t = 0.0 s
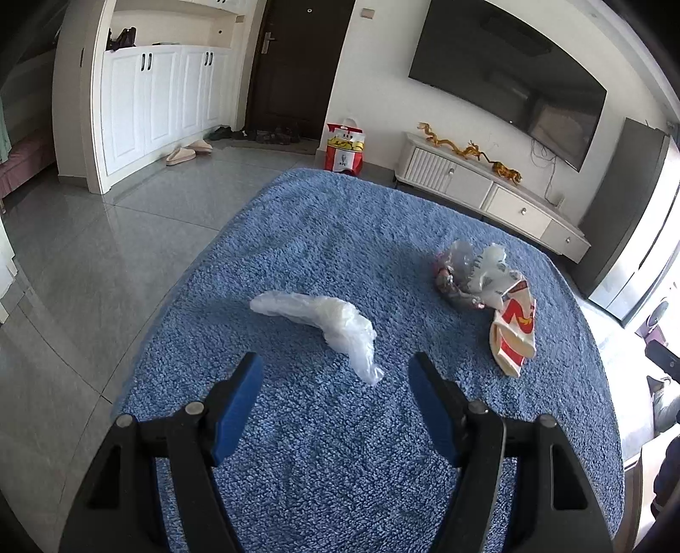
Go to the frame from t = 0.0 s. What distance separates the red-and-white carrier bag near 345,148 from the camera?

1548 mm

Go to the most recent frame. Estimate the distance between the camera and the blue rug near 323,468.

135 mm

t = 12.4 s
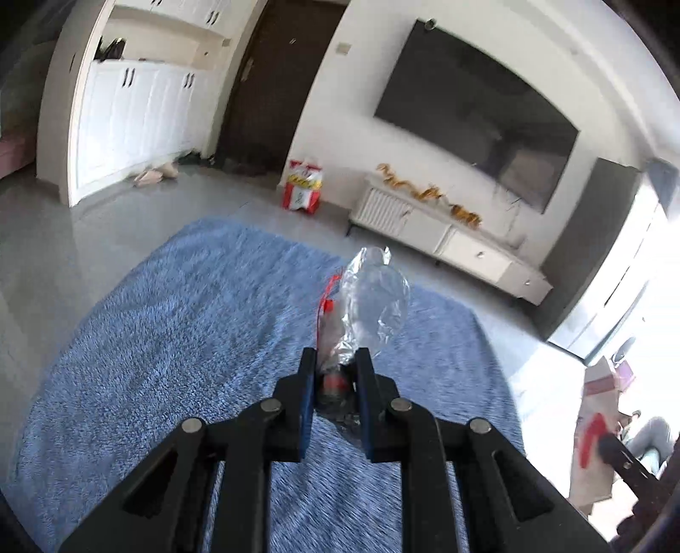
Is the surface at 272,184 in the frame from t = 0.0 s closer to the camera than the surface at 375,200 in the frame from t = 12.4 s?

yes

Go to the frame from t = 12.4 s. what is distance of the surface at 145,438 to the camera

151 mm

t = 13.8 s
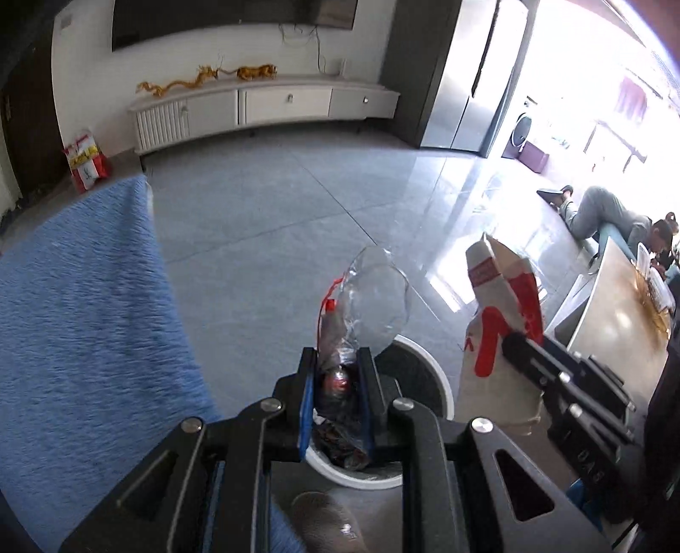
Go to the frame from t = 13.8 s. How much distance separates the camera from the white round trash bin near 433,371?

381 mm

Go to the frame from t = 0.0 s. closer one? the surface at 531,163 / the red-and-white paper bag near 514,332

the red-and-white paper bag near 514,332

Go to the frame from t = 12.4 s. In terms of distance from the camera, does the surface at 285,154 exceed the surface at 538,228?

yes

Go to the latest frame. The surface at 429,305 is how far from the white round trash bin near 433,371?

448 mm

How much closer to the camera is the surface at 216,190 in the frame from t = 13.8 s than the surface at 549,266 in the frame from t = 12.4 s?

778 mm

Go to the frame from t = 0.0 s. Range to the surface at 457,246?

305 mm

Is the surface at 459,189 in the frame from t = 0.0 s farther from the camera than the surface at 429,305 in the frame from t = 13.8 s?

yes

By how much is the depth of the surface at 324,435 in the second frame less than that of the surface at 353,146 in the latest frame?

1289 mm

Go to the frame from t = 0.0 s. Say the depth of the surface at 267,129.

2248 mm

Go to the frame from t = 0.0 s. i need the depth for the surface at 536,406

189 mm

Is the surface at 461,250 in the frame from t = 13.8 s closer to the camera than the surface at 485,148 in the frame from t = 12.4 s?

yes

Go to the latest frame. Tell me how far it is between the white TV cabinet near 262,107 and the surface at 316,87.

358 mm

